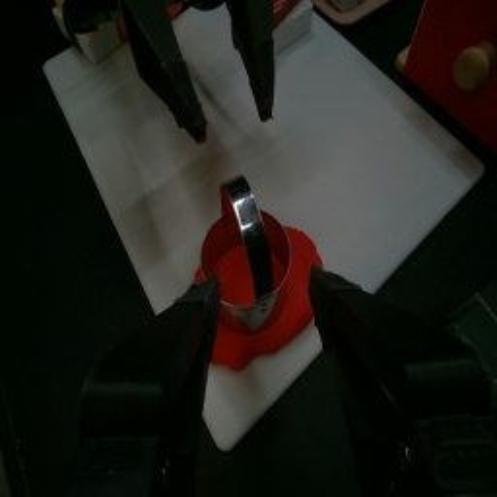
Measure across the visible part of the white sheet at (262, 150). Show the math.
Physical size: about 27.6 cm
Endpoints: (113, 219), (399, 88)
Size in the image = sqrt((399 - 113)^2 + (219 - 88)^2) = 315 px
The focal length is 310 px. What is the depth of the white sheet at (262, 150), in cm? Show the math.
Depth = focal length * physical size / size in the image = 310 * 27.6 / 315 = 27.2 cm
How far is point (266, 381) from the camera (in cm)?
20.1
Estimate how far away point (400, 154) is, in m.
0.261
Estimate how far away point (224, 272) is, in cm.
21.8
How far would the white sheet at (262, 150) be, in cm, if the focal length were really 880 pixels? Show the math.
Depth = focal length * physical size / size in the image = 880 * 27.6 / 315 = 77.1 cm
